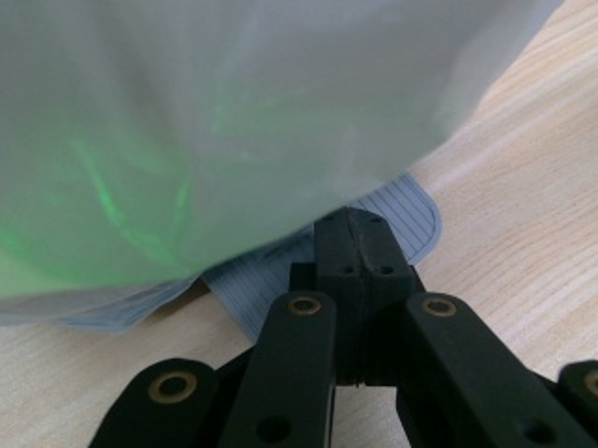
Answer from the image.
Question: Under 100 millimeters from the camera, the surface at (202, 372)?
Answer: Yep

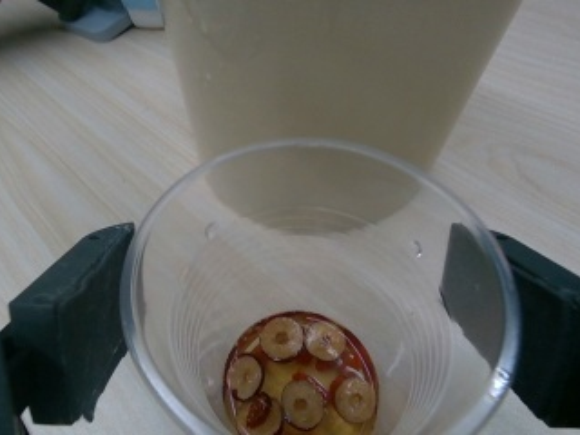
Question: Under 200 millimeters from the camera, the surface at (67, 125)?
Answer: Nope

